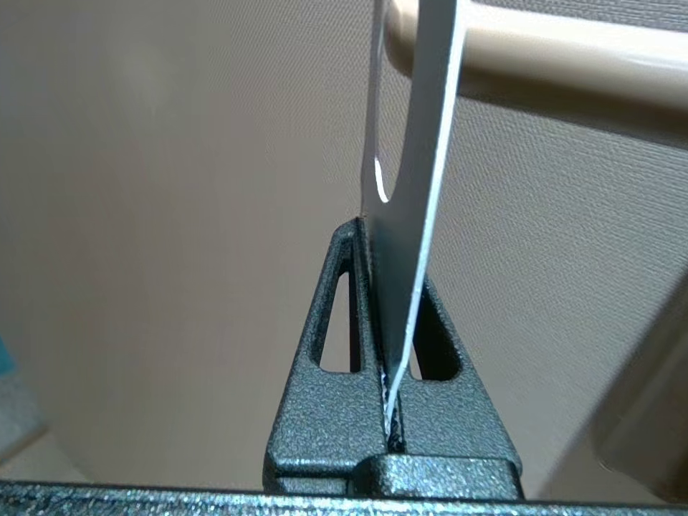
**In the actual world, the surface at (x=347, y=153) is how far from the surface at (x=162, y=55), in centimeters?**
approx 12.2 centimeters

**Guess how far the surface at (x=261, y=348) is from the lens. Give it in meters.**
It's 0.320 meters away.

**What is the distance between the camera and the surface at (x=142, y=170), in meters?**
The depth is 0.303 meters.

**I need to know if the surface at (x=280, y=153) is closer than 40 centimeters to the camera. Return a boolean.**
True

